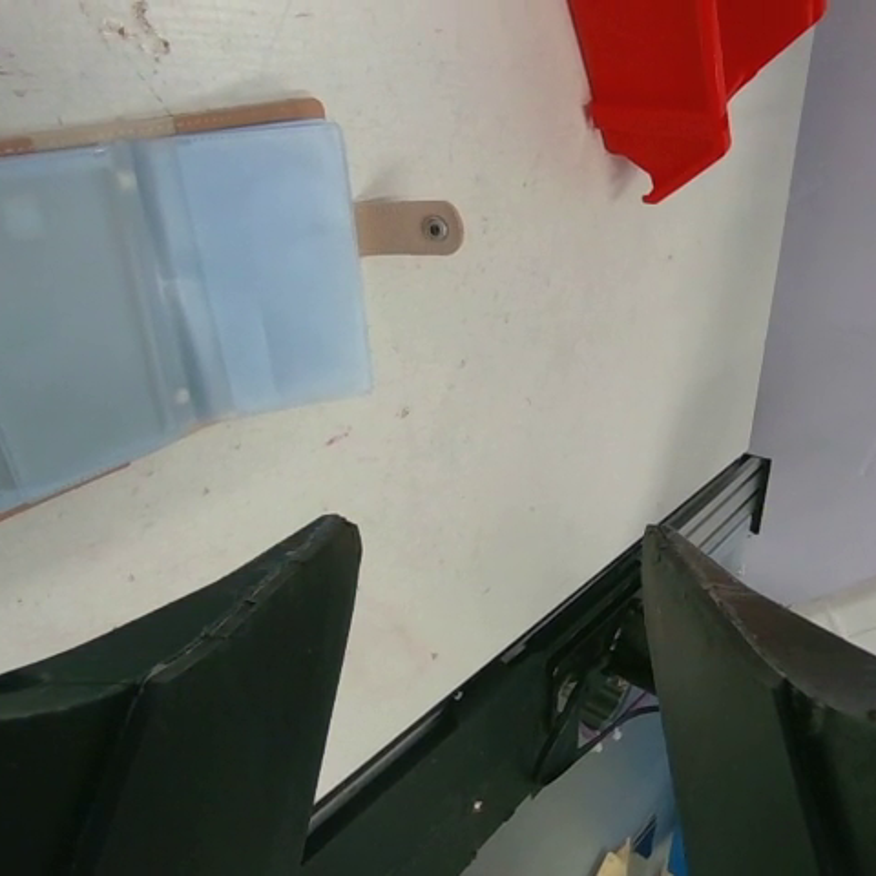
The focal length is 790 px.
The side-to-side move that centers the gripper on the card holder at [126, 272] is 11.8 cm to the left.
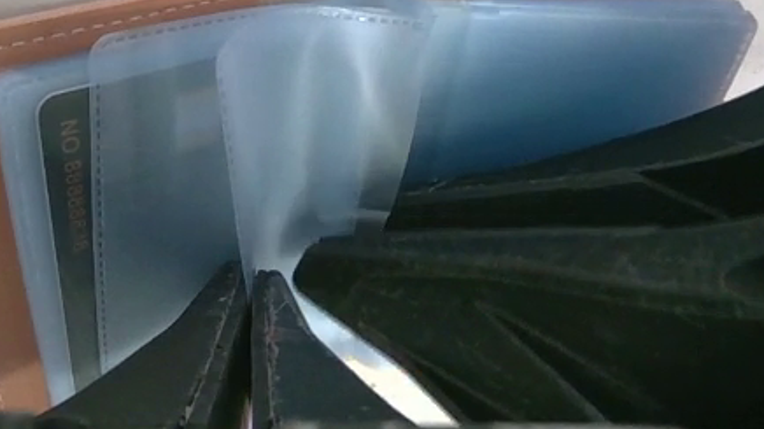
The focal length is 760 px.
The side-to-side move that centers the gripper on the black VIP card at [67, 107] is 2.7 cm to the left.
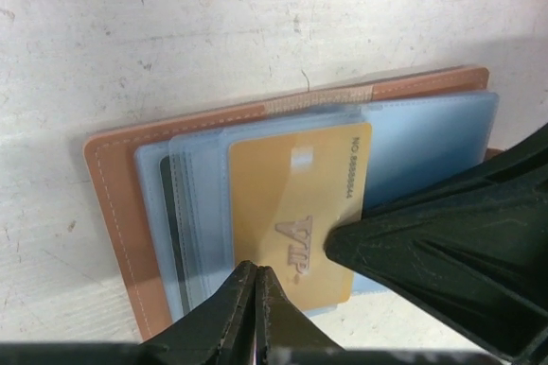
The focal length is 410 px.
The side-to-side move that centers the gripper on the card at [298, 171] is 1.5 cm to the right.
